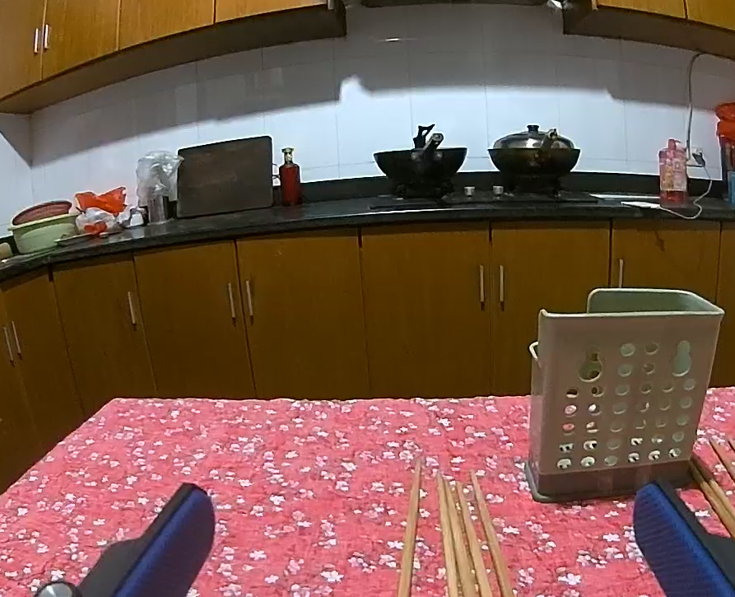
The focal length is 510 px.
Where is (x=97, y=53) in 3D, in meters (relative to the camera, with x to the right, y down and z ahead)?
(-1.077, -0.975, 1.614)

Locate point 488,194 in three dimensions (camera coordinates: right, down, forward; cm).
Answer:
(39.2, -34.8, 161.8)

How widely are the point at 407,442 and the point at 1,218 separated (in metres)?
2.385

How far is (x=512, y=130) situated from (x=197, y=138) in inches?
51.61

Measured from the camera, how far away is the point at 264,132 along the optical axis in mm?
2000

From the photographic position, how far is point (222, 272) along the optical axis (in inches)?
60.67

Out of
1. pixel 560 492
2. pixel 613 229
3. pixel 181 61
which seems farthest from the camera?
pixel 181 61

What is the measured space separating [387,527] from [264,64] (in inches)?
80.02

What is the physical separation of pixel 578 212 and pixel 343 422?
3.891 ft

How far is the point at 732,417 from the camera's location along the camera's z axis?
0.405 m

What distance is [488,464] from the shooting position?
39.2 centimetres

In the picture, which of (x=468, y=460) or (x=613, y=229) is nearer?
(x=468, y=460)

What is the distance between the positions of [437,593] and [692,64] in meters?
2.383

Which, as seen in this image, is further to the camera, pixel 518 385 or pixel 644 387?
pixel 518 385

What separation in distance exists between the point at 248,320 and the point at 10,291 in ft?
2.802

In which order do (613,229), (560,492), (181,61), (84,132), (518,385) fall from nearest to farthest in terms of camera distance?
(560,492) < (613,229) < (518,385) < (181,61) < (84,132)

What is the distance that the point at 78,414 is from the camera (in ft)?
5.528

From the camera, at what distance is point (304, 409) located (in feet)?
1.695

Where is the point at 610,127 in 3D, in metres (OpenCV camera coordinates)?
(0.987, -0.741, 1.858)

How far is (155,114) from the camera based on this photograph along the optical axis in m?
2.024

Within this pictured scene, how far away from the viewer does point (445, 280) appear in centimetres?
148.9

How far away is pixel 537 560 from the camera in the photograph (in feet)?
0.902

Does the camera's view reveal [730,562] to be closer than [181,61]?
Yes
